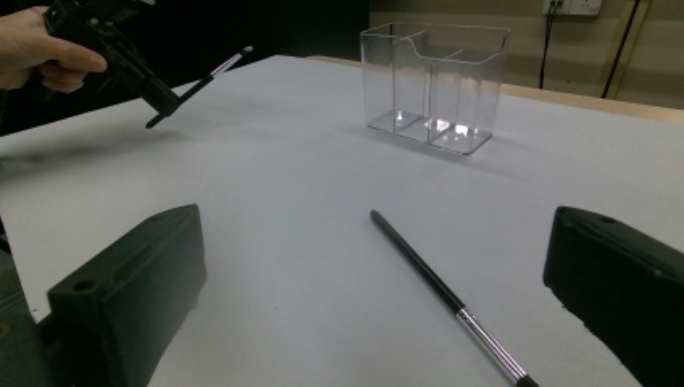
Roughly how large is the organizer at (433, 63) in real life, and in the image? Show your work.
Physical size: about 13.1 cm
Edges: (364, 83), (499, 91)
Size in pixels = sqrt((499 - 364)^2 + (91 - 83)^2) = 135 px
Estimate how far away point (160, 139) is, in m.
0.422
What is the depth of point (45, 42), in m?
0.325
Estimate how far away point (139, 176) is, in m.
0.350
